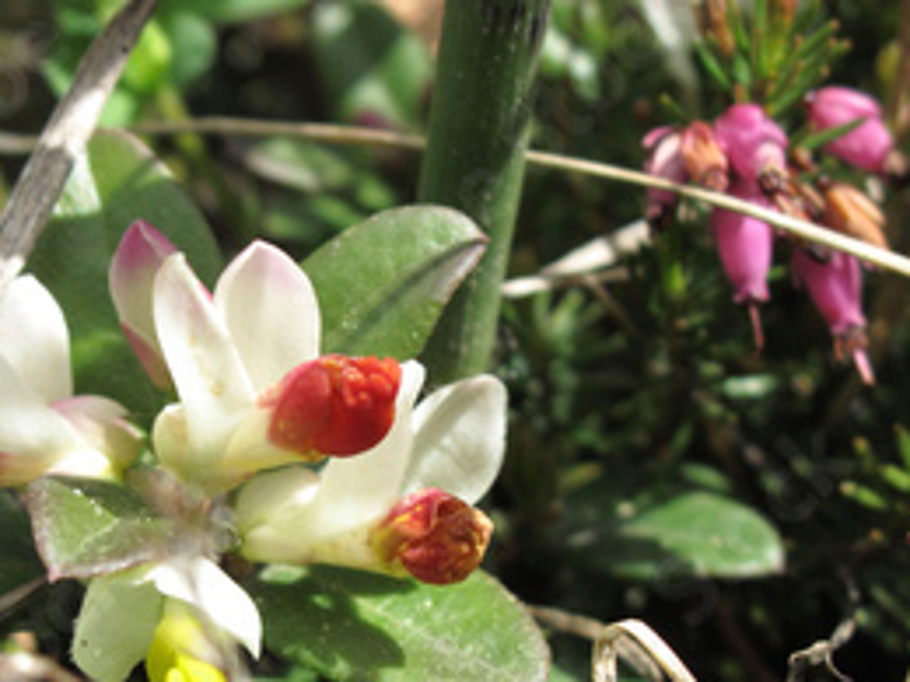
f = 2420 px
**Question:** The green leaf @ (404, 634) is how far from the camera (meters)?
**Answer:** That's 0.117 m.

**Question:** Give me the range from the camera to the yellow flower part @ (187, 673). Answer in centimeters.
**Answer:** Roughly 11.1 cm from the viewpoint.

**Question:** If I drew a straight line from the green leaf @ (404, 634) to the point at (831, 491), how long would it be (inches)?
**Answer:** 1.4 in

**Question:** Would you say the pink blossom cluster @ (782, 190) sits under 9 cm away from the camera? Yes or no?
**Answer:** No.

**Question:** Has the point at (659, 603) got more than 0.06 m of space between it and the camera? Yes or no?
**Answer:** Yes.

